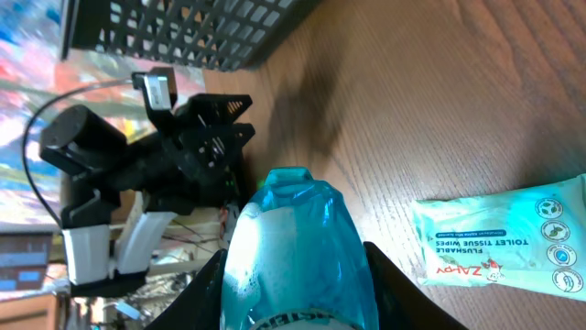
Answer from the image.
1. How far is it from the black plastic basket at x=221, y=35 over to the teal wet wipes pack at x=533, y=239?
41.2 centimeters.
